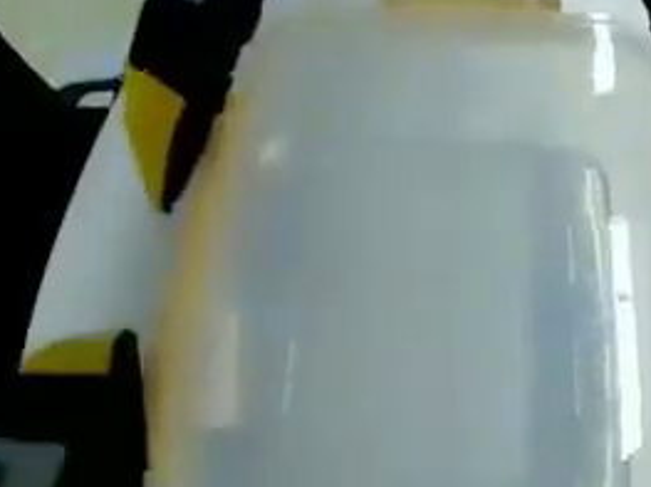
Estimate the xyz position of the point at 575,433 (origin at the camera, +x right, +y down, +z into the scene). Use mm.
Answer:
(81, 71, 160)

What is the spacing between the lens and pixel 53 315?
0.23m

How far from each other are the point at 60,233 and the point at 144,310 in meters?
0.07

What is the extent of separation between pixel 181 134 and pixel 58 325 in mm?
146

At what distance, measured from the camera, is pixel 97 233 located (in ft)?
0.78

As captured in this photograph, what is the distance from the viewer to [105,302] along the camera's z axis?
8.75 inches

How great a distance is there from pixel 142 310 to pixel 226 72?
5.18 inches

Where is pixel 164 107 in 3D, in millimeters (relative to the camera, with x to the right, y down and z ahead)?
(-42, -32, 126)

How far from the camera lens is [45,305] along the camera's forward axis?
22.8 centimetres

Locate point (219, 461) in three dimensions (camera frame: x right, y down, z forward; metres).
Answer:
(-0.043, 0.083, 0.182)

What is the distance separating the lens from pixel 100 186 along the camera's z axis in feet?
0.82

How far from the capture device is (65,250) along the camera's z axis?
0.780ft

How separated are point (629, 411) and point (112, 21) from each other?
184.1 cm

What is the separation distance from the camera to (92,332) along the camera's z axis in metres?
0.22

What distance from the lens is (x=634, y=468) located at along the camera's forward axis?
15.0cm

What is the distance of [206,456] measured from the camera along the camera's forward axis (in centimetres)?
18.4
